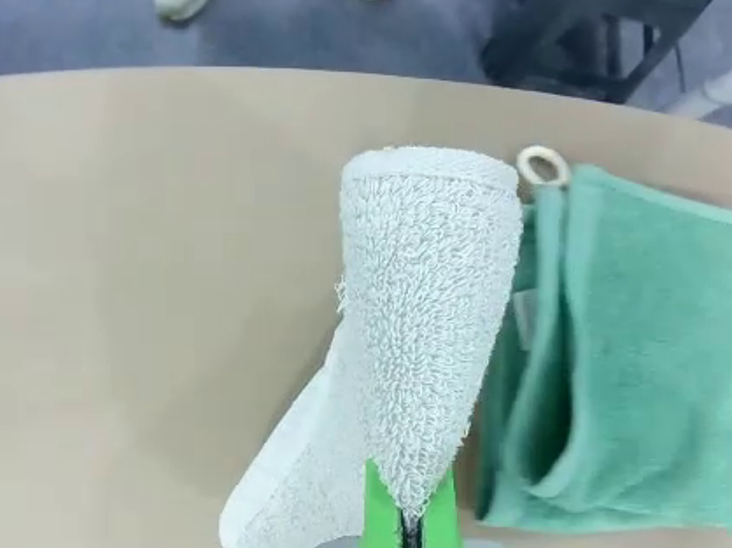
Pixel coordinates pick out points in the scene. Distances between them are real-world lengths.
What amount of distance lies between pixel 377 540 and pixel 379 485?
17 millimetres

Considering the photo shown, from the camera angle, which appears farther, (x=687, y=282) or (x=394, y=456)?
(x=687, y=282)

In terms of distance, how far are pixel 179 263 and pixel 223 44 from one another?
103.7 centimetres

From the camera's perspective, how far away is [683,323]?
0.306m

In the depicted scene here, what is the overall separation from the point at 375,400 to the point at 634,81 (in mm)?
1222

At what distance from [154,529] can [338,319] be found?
0.151 metres

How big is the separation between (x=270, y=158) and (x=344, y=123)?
0.043m

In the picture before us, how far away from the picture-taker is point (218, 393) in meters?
0.318

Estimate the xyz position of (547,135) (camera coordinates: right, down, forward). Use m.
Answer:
(0.101, -0.079, 0.345)

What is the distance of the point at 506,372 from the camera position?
0.320 m

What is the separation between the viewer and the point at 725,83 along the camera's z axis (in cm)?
77.5

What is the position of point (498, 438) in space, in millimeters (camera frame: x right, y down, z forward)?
(67, 84, 312)

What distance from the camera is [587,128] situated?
1.140 ft

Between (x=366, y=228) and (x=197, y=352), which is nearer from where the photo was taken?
(x=366, y=228)

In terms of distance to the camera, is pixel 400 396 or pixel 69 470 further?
pixel 69 470

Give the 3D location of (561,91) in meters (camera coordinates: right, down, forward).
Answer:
(0.407, -0.390, 1.267)

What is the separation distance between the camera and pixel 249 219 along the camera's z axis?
327 millimetres

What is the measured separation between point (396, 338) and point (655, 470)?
23.6 centimetres

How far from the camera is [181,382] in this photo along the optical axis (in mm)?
317

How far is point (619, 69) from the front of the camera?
4.224ft

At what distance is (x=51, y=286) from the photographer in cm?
31.6
